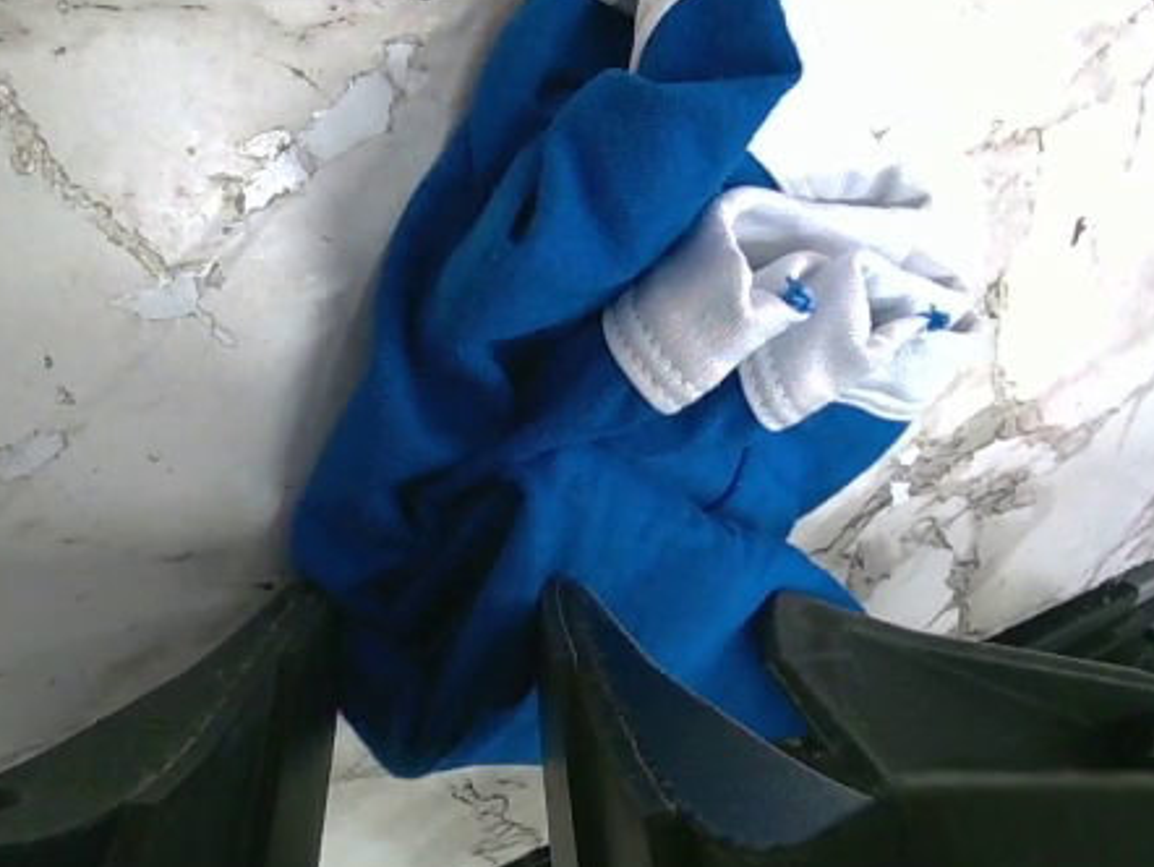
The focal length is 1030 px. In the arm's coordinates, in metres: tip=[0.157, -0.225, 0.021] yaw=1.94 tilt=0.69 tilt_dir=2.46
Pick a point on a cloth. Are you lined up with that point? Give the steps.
Cloth: at (643, 353)
Where the gripper would land if it went straight down: (434, 607)
Gap right in the image ≈ 0.019 m
Gap up in the image ≈ 0.043 m
Image right, in the arm's axes = (cos(yaw), sin(yaw)) = (cos(1.94), sin(1.94)) = (-0.361, 0.933)
Image up, in the arm's axes = (-sin(yaw), cos(yaw)) = (-0.933, -0.361)
Move = gap right · image right + gap up · image up = 0.019 · (-0.361, 0.933) + 0.043 · (-0.933, -0.361) = (-0.047, 0.002) m
New position = tip + move = (0.157, -0.225) + (-0.047, 0.002) = (0.110, -0.223) m
Length of the move = √((-0.047)² + 0.002²) = 0.047 m
Lined up (within 0.02 m)? 0.047 ≥ 0.02, so no
